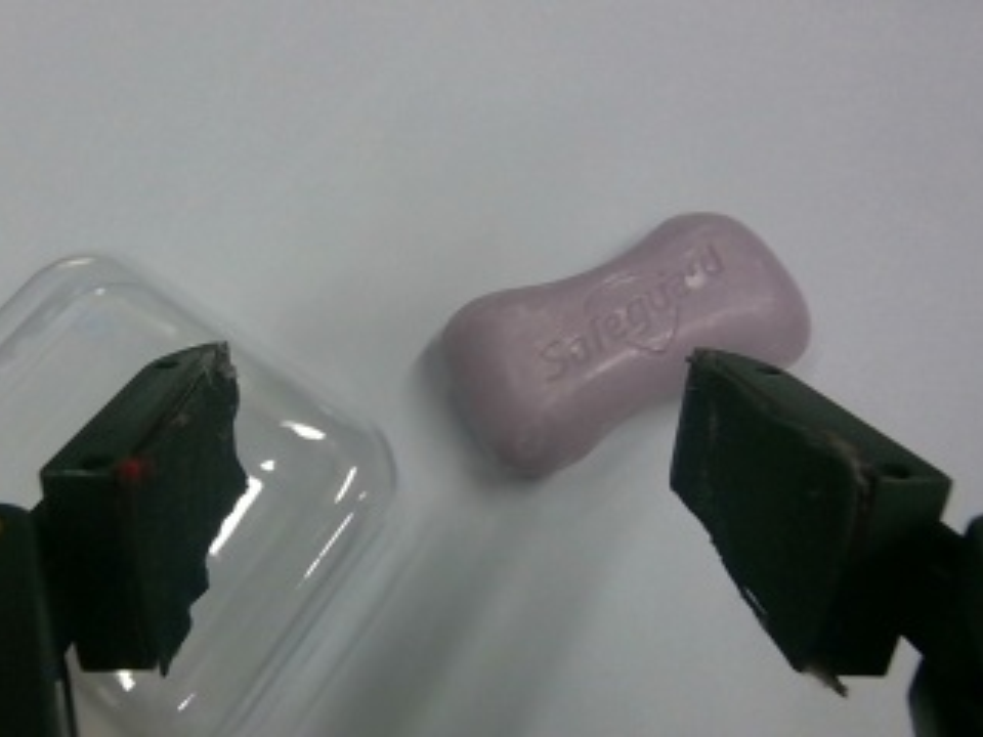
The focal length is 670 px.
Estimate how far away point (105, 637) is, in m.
0.072
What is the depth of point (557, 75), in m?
0.241
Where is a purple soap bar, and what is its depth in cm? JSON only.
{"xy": [566, 348], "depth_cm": 16.4}
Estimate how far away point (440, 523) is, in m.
0.181
